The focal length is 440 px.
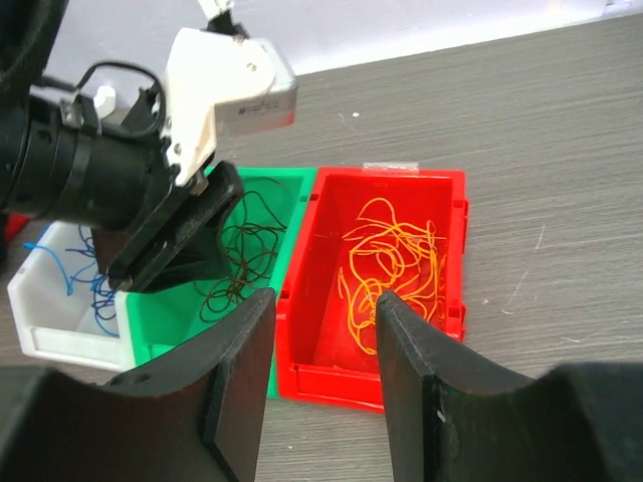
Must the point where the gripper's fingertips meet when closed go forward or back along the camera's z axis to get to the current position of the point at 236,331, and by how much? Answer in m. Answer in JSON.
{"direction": "back", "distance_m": 0.047}

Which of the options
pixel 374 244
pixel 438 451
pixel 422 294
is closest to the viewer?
pixel 438 451

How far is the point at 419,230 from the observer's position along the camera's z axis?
0.368m

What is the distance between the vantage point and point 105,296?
1.427 ft

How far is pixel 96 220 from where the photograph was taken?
0.757 ft

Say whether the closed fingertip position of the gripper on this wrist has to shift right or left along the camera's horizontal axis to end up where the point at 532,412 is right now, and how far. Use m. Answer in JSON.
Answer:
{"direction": "right", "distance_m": 0.019}

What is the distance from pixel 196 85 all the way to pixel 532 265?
0.975ft

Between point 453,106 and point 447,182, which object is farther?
point 453,106

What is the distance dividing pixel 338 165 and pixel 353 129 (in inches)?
2.34

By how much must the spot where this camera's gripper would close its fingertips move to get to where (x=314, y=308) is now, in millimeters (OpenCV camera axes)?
(-5, 34, 197)

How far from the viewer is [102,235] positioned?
256 millimetres

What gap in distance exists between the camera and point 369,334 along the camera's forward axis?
0.349 m

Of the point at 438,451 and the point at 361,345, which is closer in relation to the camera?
the point at 438,451

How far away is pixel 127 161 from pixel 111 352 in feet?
0.637

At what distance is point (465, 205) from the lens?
32.2cm

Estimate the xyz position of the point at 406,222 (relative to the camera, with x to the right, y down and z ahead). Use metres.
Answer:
(0.073, -0.016, 0.372)

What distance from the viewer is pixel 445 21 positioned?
1.859ft

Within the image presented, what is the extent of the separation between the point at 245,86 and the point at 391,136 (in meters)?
0.312

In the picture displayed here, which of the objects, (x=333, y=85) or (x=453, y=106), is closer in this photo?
(x=453, y=106)

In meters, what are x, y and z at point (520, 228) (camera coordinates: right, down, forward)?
(0.178, -0.011, 0.383)

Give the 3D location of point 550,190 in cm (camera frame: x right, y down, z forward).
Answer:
(21.4, -4.7, 40.1)

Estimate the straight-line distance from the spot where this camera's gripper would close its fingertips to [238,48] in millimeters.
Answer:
128

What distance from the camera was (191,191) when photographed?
0.229m

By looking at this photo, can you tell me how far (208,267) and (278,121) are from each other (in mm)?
117

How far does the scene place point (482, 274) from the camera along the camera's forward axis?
365 mm

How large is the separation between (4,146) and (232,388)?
0.169 meters

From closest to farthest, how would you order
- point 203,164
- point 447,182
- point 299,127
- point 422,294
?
point 203,164 → point 447,182 → point 422,294 → point 299,127
